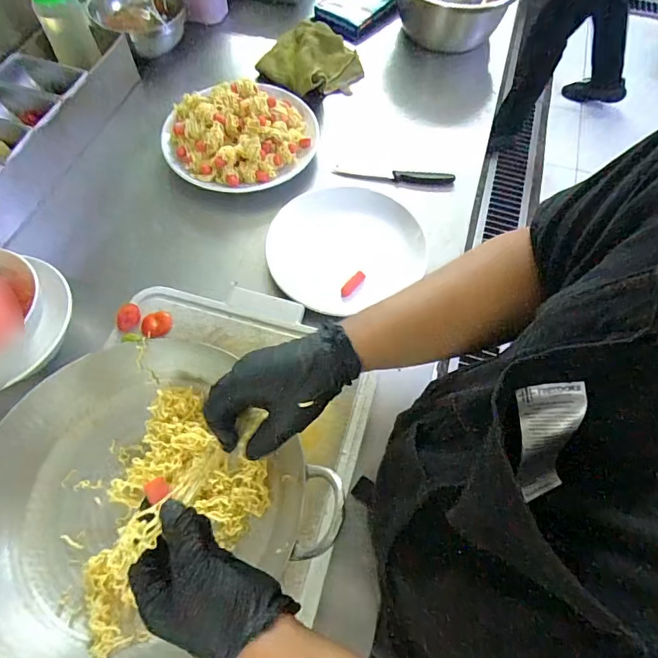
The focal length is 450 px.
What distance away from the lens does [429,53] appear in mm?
909

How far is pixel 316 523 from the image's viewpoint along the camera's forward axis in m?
0.482

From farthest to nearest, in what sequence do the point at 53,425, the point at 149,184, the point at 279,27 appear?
the point at 279,27 > the point at 149,184 > the point at 53,425

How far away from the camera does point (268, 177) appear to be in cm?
72.5

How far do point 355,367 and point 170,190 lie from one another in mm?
514

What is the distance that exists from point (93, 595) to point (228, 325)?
31.8 cm

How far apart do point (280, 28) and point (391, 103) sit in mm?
411

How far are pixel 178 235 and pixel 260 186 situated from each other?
0.150 m

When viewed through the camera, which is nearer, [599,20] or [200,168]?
[200,168]

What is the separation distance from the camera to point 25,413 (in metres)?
0.476

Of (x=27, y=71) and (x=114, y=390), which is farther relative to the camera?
(x=27, y=71)

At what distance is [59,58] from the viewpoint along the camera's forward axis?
80.2 centimetres

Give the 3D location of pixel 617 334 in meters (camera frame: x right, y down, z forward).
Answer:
(0.184, 0.003, 0.285)

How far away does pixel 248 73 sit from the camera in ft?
3.158

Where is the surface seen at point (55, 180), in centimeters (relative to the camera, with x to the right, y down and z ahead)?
(-44.8, -24.3, 73.1)

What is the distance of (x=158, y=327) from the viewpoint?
0.578 metres

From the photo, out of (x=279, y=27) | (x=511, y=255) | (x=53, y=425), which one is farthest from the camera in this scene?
(x=279, y=27)

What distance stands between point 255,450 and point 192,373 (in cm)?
19.6

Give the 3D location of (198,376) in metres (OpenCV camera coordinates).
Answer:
(-0.156, 0.057, 0.533)

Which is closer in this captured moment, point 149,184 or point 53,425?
point 53,425

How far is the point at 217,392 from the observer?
1.265 feet

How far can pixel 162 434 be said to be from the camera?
49.4 cm

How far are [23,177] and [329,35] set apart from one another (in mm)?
614
